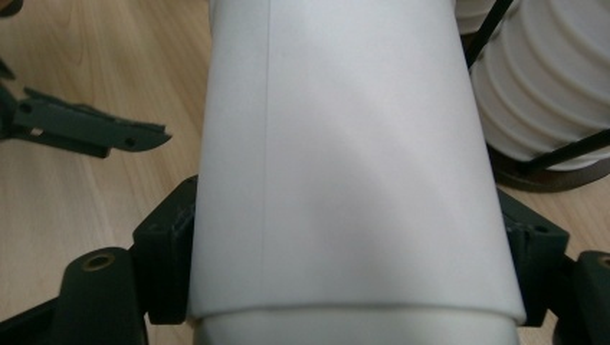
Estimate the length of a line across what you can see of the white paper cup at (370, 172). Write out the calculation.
Physical size ≈ 6.1 cm
Edges: (199, 172), (491, 172)
Size in pixels = 491 − 199 = 292 px
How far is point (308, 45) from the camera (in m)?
0.061
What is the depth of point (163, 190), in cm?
18.4
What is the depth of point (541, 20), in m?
0.123
